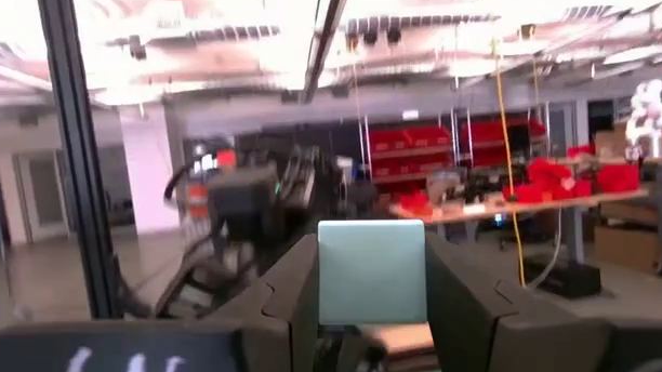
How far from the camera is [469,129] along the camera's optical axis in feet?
14.463

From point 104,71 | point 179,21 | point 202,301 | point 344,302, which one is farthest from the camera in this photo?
point 104,71

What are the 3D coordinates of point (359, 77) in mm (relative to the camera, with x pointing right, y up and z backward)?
(362, 1379, -4448)

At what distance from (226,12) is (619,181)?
3.628 m

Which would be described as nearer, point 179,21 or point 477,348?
point 477,348

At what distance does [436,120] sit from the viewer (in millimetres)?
4438

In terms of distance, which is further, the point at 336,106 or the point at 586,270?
the point at 336,106

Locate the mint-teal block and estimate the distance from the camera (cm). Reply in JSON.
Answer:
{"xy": [369, 270], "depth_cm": 9.8}

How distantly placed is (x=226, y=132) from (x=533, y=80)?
3977mm

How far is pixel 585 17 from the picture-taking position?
12.985ft

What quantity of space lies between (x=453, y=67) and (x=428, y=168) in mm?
1308

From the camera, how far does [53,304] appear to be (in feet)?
10.482

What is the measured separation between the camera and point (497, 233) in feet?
12.899

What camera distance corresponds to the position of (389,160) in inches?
171.14

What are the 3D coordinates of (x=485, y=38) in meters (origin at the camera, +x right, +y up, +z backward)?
(1.844, 1.768, -4.172)

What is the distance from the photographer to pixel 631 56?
4347 millimetres

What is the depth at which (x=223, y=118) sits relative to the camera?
4.467 meters

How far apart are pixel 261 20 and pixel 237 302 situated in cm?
397.2
